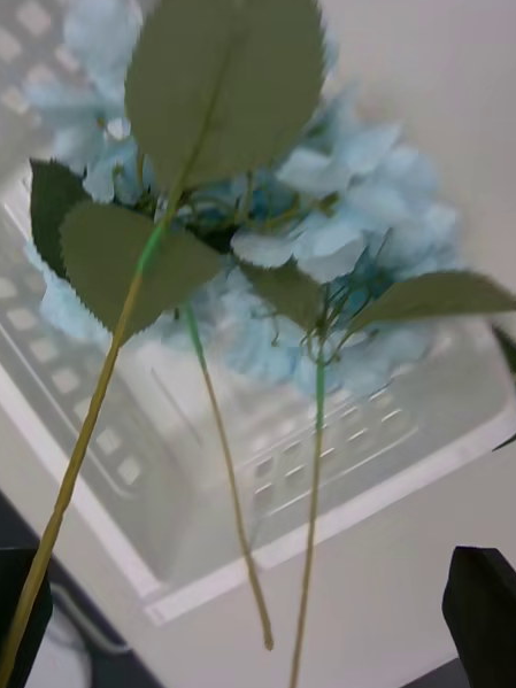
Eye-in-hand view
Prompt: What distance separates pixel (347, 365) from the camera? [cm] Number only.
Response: 32.7

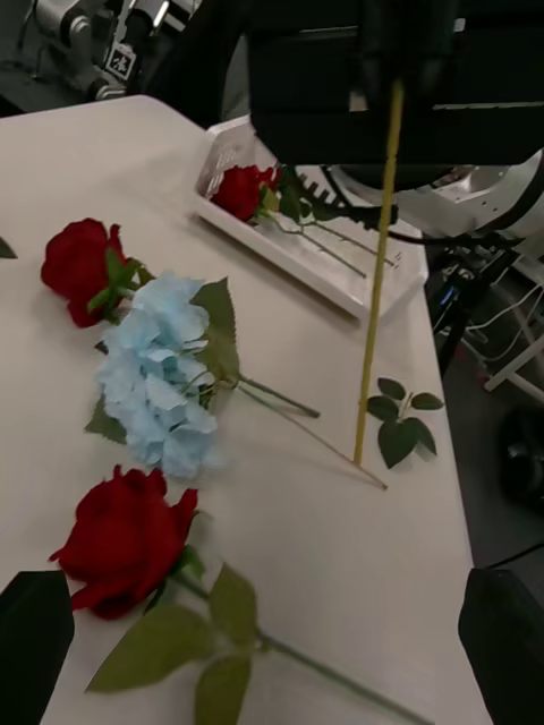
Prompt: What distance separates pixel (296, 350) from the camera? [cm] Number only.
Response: 55.8

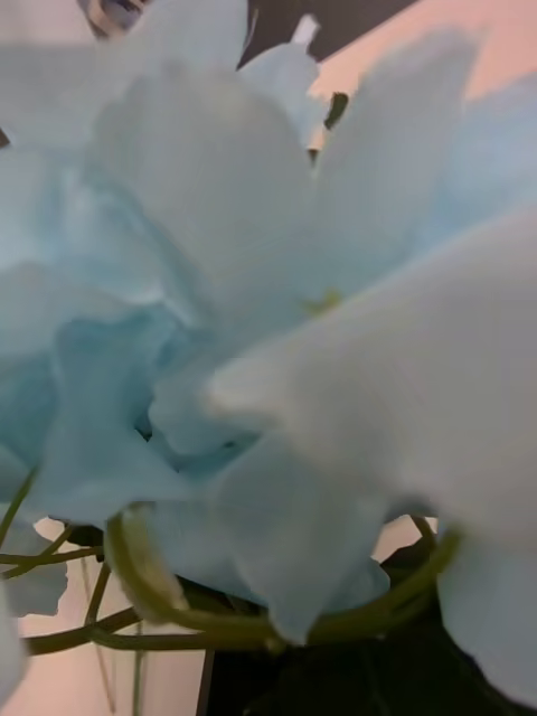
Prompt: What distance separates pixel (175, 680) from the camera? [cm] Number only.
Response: 38.5

